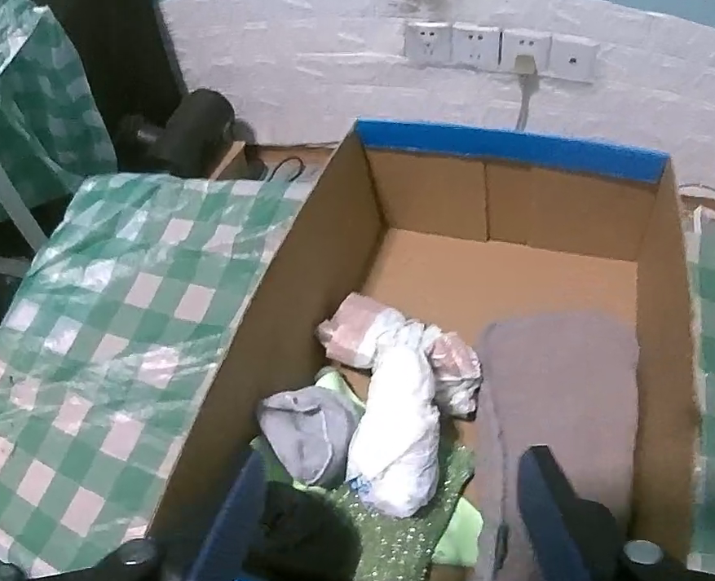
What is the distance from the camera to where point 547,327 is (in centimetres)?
31.8

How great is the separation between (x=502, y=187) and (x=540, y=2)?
55.5 cm

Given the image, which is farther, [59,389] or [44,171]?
[44,171]

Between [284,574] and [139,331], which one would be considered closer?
[284,574]

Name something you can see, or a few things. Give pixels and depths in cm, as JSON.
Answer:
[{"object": "green sparkly cloth", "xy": [403, 548], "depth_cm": 25.6}, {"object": "grey sock", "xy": [310, 434], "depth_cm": 26.5}, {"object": "patterned roll", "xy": [448, 357], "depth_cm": 29.1}, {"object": "grey cushion", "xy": [554, 402], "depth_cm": 27.6}, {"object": "box", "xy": [506, 270], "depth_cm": 38.0}]

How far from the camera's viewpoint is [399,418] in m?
0.253

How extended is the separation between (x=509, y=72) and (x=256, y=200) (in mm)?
584

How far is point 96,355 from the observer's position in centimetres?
40.0

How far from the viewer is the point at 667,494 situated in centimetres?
18.0

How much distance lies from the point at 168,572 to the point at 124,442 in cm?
32.5

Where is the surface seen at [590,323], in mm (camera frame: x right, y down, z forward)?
(154, 21, 305)

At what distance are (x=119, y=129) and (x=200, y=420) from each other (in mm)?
820

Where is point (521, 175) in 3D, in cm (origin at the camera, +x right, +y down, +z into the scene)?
(11.4, -8.2, 33.3)

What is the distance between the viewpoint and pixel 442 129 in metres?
0.326

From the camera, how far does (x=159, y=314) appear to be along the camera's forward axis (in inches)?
16.65

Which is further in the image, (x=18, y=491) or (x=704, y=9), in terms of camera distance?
(x=704, y=9)

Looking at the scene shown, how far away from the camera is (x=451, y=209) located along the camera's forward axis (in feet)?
1.267

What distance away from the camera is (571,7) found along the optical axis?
2.209 ft
